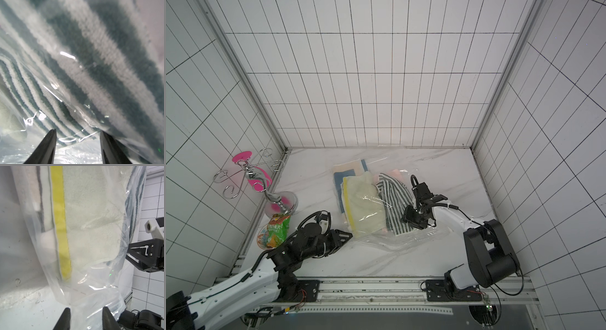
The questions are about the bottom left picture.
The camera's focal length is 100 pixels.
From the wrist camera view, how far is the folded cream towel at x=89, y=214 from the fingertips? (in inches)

4.2 inches.

